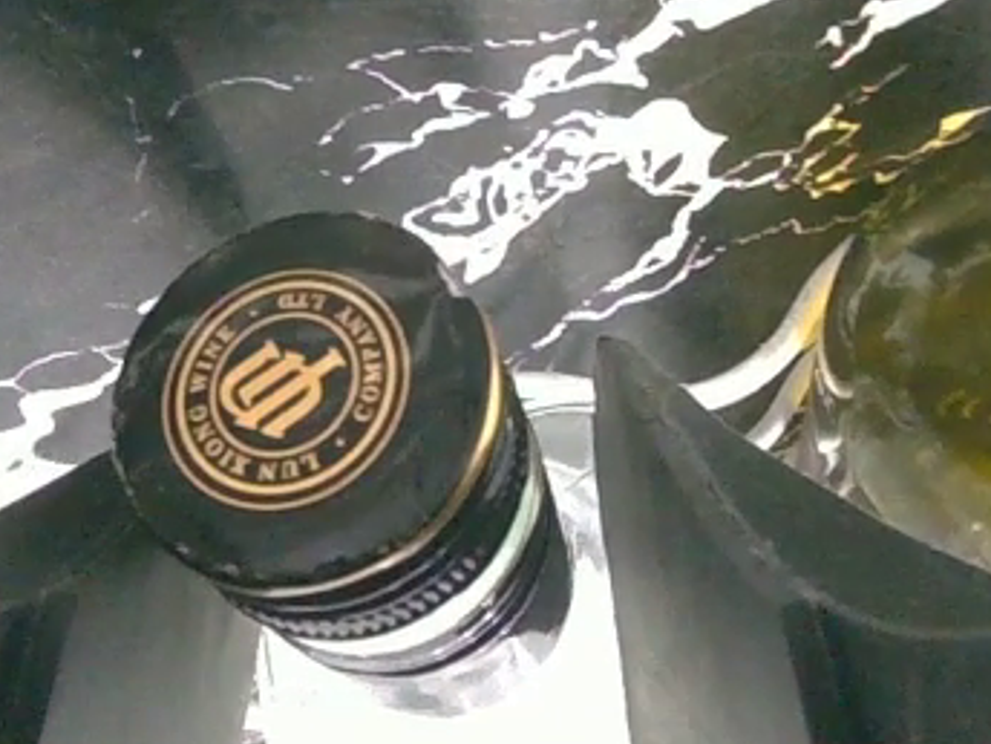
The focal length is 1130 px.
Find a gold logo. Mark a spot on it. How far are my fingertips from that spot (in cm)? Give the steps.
Where the fingertips would meet: pixel (436, 361), depth: about 14.9 cm
Gold logo: pixel (289, 379), depth: about 8.2 cm
Forward = object depth - fingertip depth = 8.2 - 14.9 = -6.7 cm
Right of the fingertips: about -1.0 cm
Down from the fingertips: about -0.8 cm
Distance = sqrt(forward^2 + right^2 + down^2) = sqrt((-6.7)^2 + (-1.0)^2 + (-0.8)^2) = 6.8 cm
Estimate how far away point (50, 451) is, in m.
0.175
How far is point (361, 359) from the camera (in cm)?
8.3
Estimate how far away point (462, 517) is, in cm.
8.4
